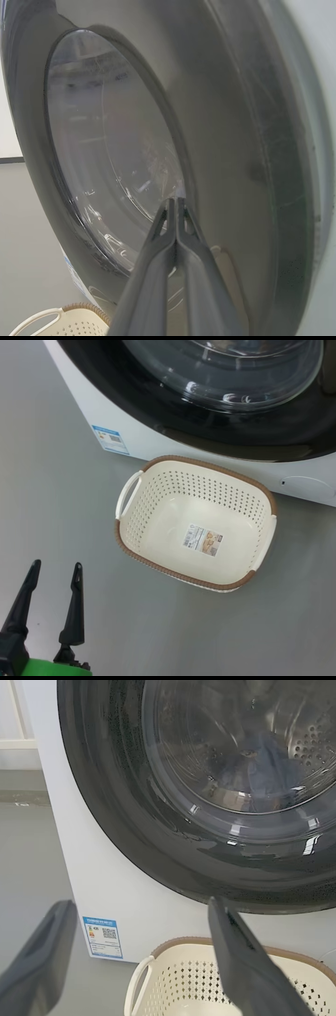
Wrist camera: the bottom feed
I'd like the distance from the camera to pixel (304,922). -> 0.507 meters
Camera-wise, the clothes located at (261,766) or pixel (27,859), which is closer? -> The clothes located at (261,766)
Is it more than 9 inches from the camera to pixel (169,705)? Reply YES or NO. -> YES
